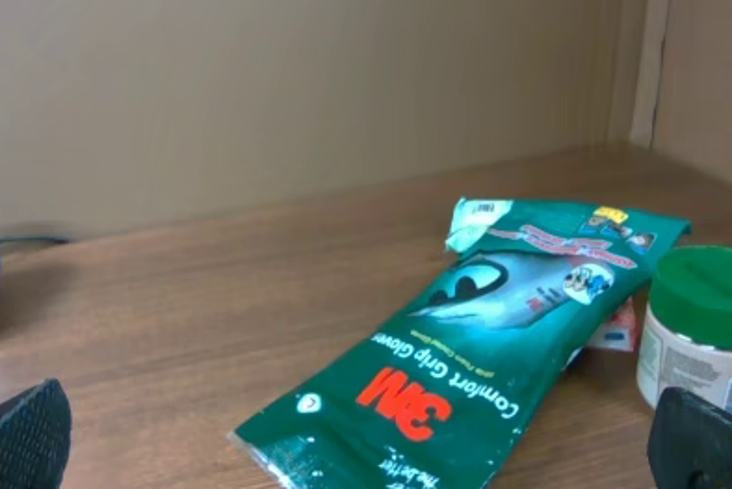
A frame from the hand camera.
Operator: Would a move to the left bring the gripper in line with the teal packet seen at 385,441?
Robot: no
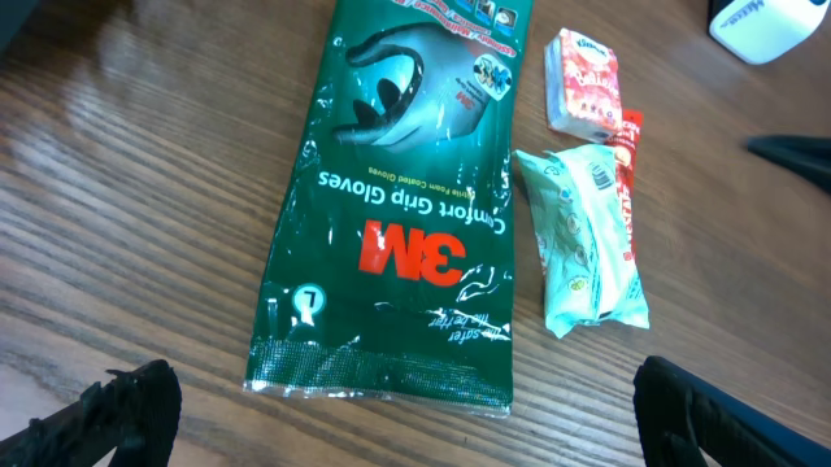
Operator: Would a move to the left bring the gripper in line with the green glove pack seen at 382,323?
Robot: yes
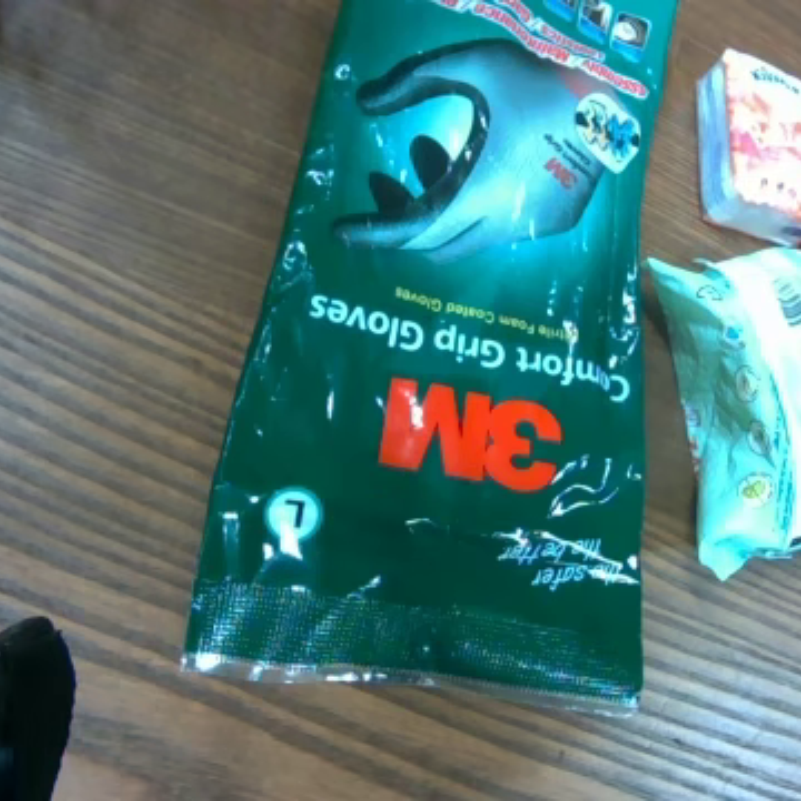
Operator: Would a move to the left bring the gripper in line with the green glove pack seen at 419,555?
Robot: yes
